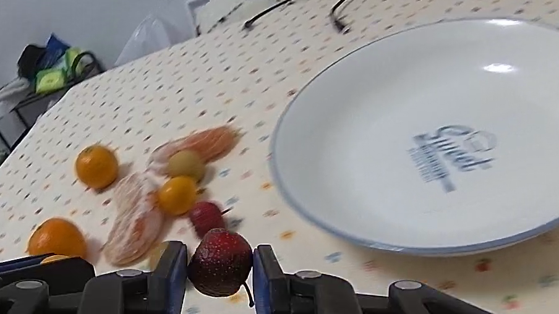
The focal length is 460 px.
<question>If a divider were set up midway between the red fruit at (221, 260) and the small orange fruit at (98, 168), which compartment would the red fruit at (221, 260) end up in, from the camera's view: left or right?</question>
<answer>right</answer>
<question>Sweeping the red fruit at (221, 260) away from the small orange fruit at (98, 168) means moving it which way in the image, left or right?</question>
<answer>right</answer>
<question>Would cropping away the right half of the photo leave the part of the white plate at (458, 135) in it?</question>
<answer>no</answer>
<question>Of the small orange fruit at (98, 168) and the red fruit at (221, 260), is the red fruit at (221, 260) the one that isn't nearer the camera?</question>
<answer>no</answer>
